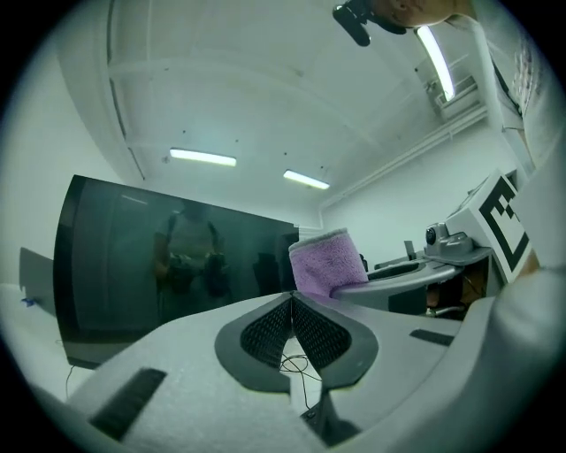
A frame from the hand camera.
How far is the spot at pixel (253, 149) located from the cloth at (325, 264)?
Approximately 3.10 m
From this vantage point, how far off is the spot at pixel (319, 282)?
Approximately 0.12 m
For this image, determine the depth of the spot at pixel (388, 159).
Approximately 2.63 m
From this vantage point, how far off is the spot at pixel (245, 167)?
Approximately 3.01 m
